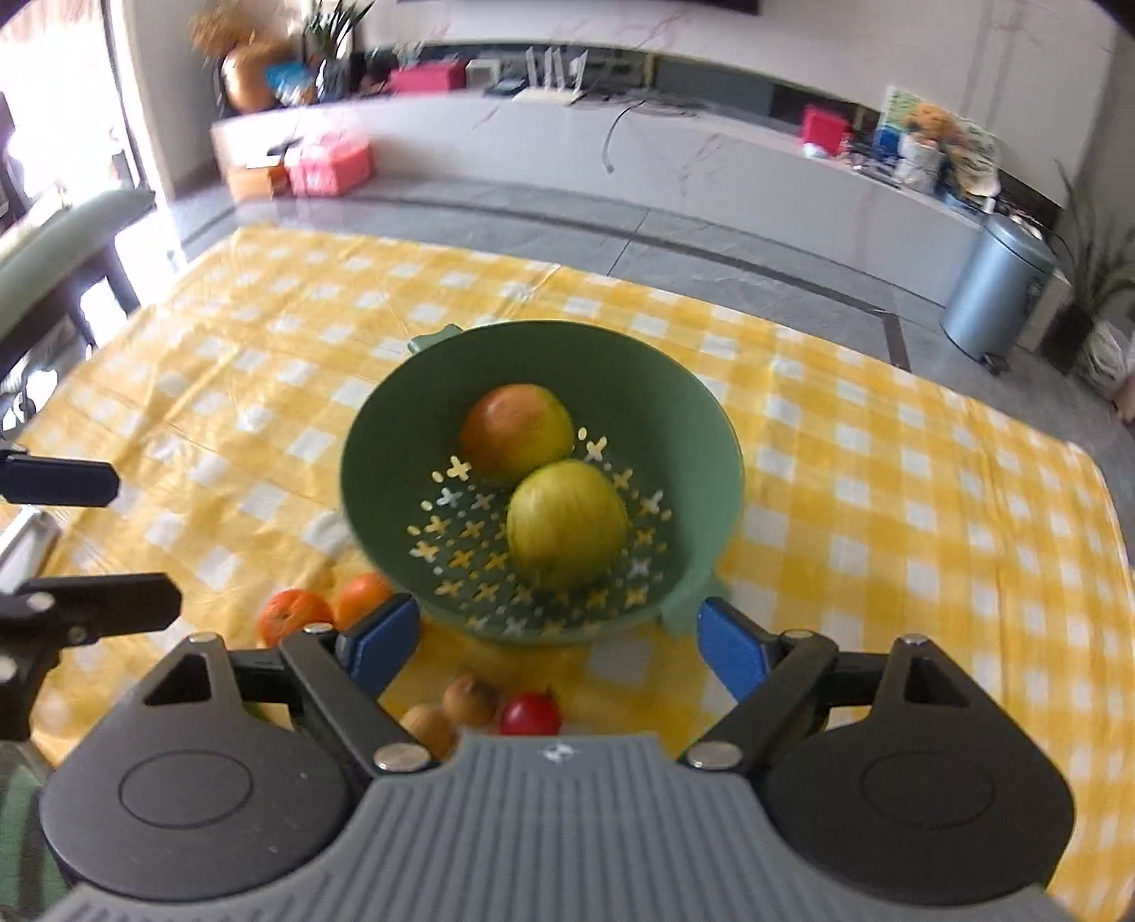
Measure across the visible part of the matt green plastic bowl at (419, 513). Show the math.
True span ~ 19.2 cm
Opposite edges: (341, 481), (743, 481)
Apparent span = 743 - 341 = 402 px
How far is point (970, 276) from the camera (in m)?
1.07
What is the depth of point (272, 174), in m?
1.57
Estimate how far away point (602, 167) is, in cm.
143.0
